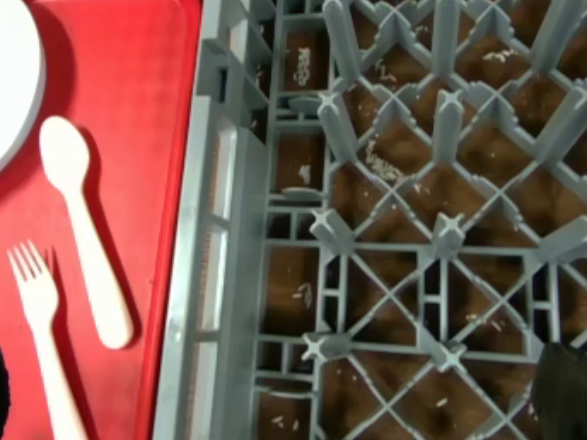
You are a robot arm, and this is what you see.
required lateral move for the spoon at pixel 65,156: Left
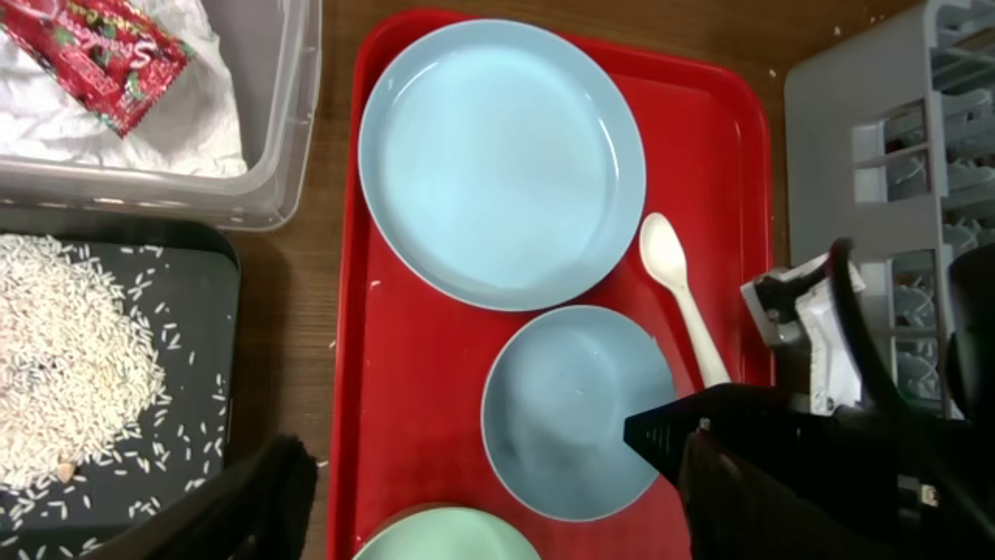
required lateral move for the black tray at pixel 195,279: Left
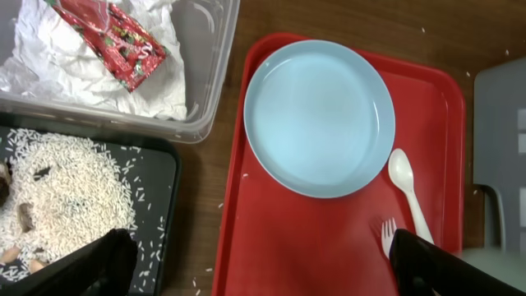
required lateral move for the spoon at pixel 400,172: Right
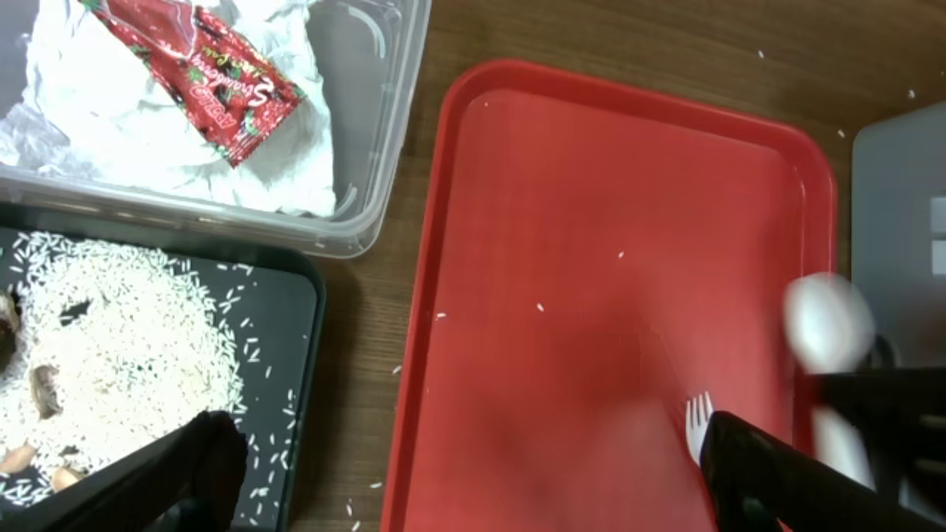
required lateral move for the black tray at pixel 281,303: Left
